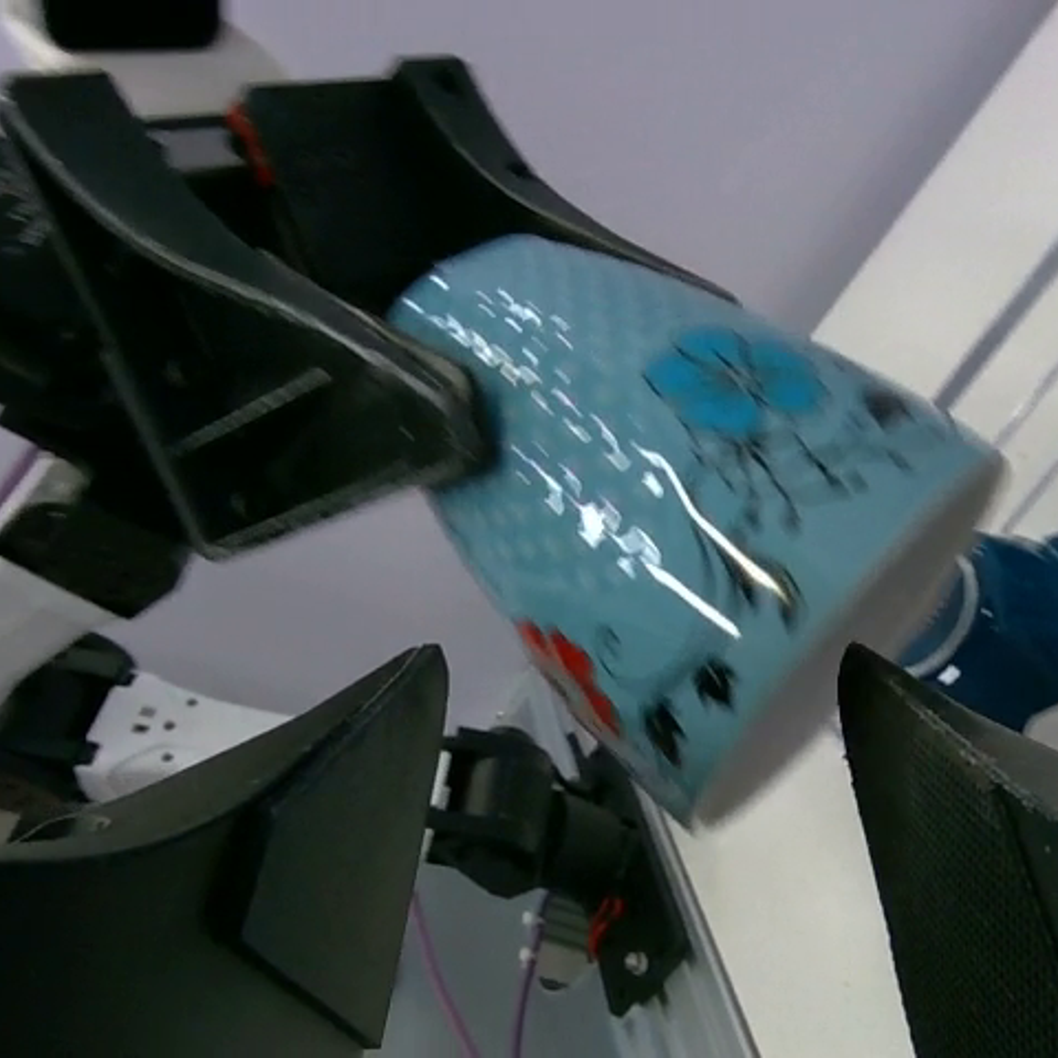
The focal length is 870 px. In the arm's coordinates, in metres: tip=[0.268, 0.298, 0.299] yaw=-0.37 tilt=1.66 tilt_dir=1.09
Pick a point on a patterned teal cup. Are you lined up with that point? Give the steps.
Patterned teal cup: at (695, 505)
Spot straight below the gripper: (637, 647)
Offset right in the image ~ 0.035 m
Offset up in the image ~ -0.009 m (as if seen from straight overhead; perspective puts the point's pixel above the landing spot)
Image right, in the arm's axes = (cos(yaw), sin(yaw)) = (cos(-0.37), sin(-0.37)) = (0.932, -0.362)
Image up, in the arm's axes = (-sin(yaw), cos(yaw)) = (0.362, 0.932)
Move = offset right * image right + offset up * image up = 0.035 * (0.932, -0.362) + (-0.009) * (0.362, 0.932) = (0.029, -0.021) m
Goal = tip + move = (0.268, 0.298) + (0.029, -0.021) = (0.297, 0.277) m
Distance to move = sqrt(0.029**2 + (-0.021)**2) = 0.036 m
Lined up (within 0.02 m)? 0.036 >= 0.02, so no
